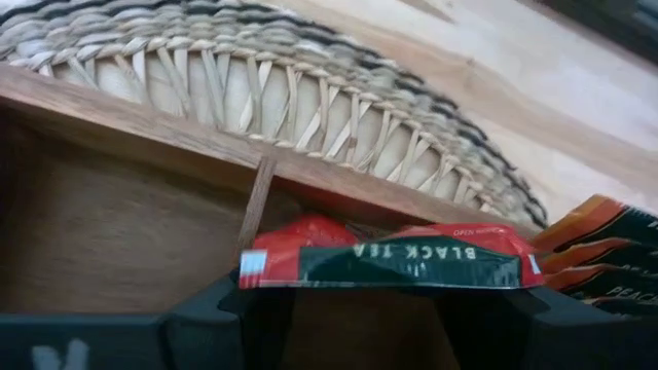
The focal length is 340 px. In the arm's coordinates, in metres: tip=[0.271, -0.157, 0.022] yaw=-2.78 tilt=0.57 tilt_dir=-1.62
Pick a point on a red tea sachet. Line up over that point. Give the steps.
Red tea sachet: at (386, 270)
Spot straight below the gripper: (334, 243)
Gap right in the image ≈ -0.011 m (measured in the arm's xy plane; from this camera angle, the point appears right of the landing spot)
Gap up in the image ≈ -0.004 m
Image right, in the arm's axes = (cos(yaw), sin(yaw)) = (cos(-2.78), sin(-2.78)) = (-0.935, -0.354)
Image up, in the arm's axes = (-sin(yaw), cos(yaw)) = (0.354, -0.935)
Move = gap right × image right + gap up × image up = -0.011 × (-0.935, -0.354) + (-0.004) × (0.354, -0.935) = (0.009, 0.008) m
Target = tip + move = (0.271, -0.157) + (0.009, 0.008) = (0.280, -0.149) m
Length of the move = √(0.009² + 0.008²) = 0.012 m
Lined up to begin with (within 0.02 m)? 0.012 < 0.02, so yes
